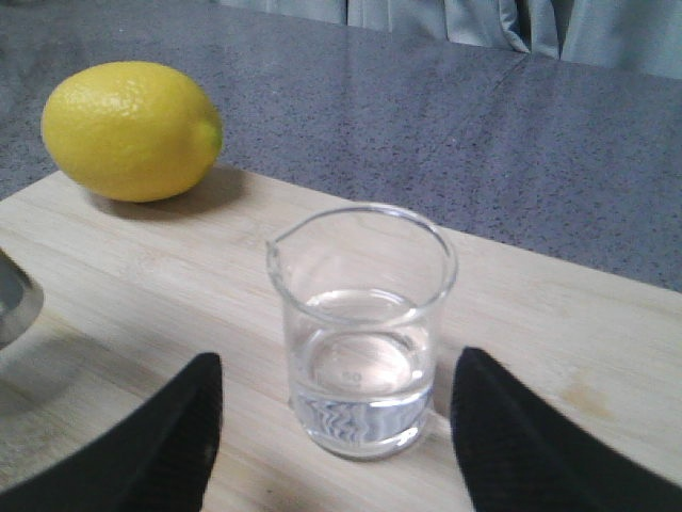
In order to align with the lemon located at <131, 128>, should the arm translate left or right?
left
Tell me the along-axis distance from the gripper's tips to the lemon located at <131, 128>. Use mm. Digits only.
129
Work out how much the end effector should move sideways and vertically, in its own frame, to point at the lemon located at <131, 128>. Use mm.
left by 89 / up by 39
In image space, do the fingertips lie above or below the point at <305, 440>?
above
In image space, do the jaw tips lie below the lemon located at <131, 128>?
yes
